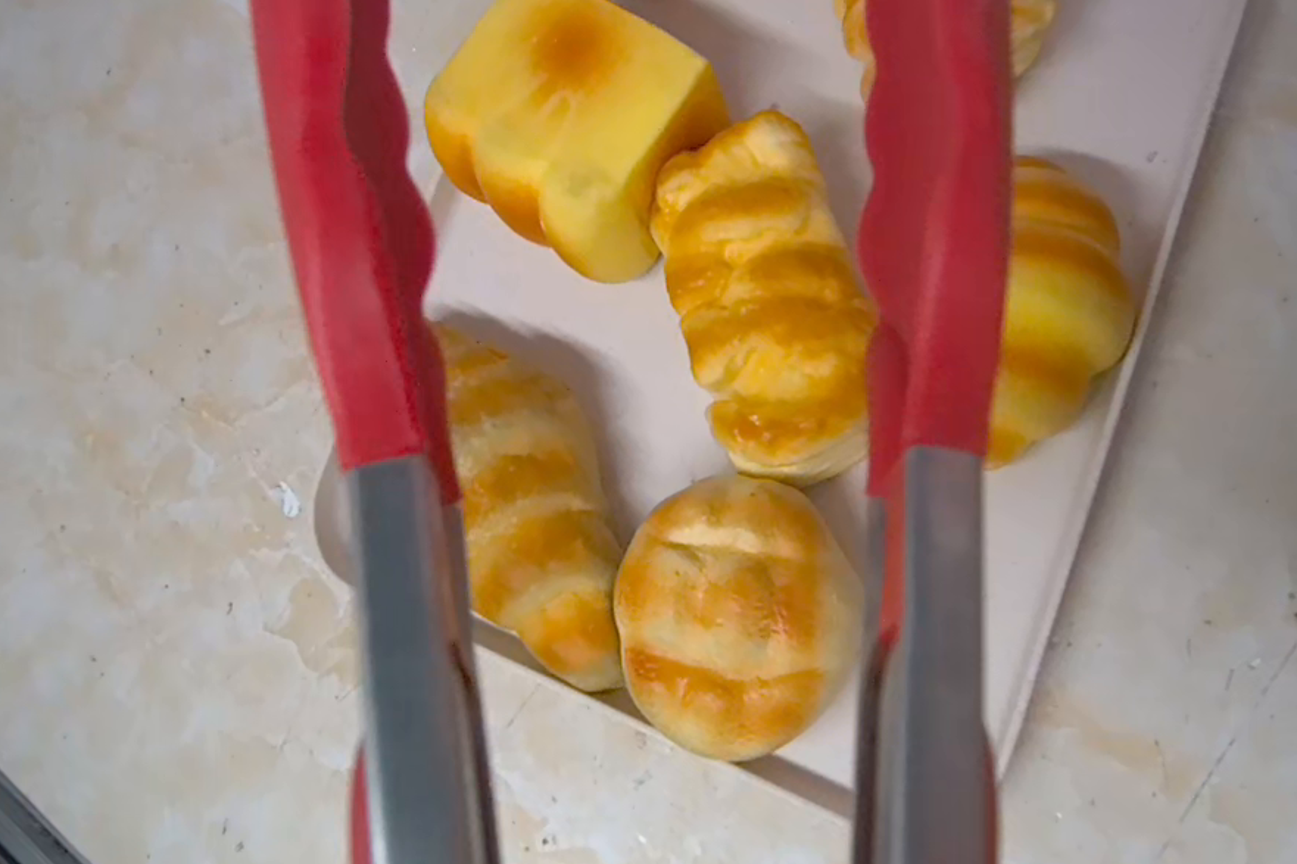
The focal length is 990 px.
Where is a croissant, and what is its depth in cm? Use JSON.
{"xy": [767, 292], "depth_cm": 31.0}
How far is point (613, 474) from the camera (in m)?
0.359
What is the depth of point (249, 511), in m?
0.410
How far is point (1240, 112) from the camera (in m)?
0.320
